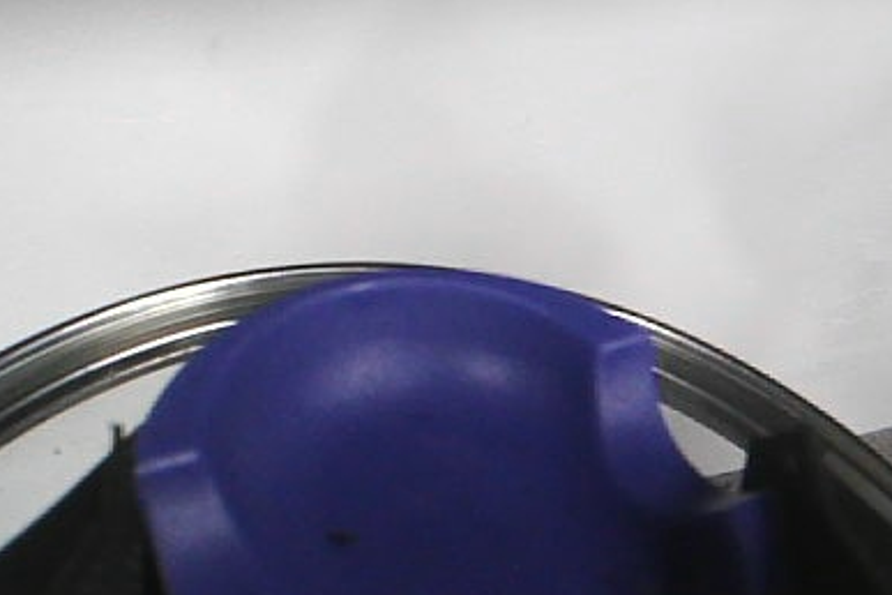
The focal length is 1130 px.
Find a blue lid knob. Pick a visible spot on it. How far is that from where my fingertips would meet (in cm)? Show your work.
Where the fingertips would meet: at (467, 510), depth ≈ 11.6 cm
Blue lid knob: at (452, 566), depth ≈ 10.8 cm
Forward = object depth - fingertip depth = 10.8 - 11.6 = -0.8 cm
Right of the fingertips ≈ -0.1 cm
Down from the fingertips ≈ 0.3 cm
Total distance = √(forward² + right² + down²) = √((-0.8)² + (-0.1)² + 0.3²) = 0.9 cm
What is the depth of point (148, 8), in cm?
31.8
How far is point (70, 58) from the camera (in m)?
0.316
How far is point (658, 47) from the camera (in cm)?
38.7
